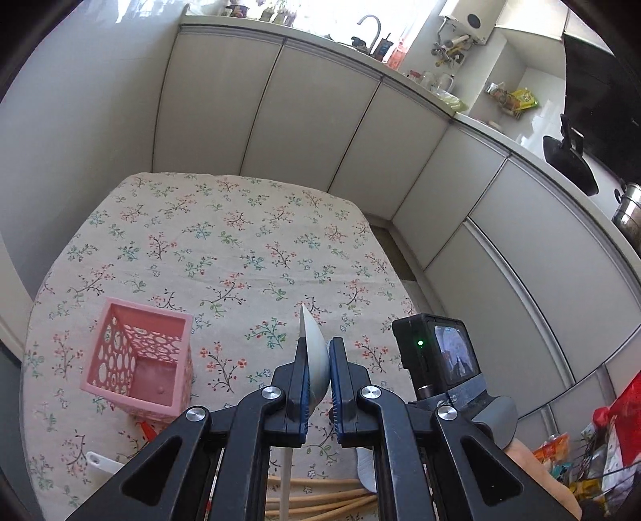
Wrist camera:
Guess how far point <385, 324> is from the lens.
~38.0 cm
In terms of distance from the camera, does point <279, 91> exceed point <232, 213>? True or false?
True
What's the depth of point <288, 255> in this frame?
~41.4 cm
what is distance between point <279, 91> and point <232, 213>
~62.8 cm
